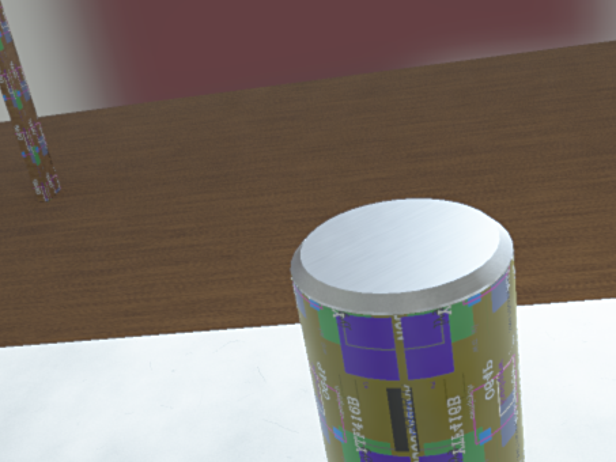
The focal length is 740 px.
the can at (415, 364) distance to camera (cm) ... 22.6
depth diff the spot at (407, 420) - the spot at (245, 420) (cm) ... -11.5
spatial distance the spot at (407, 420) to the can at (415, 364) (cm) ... 2.1
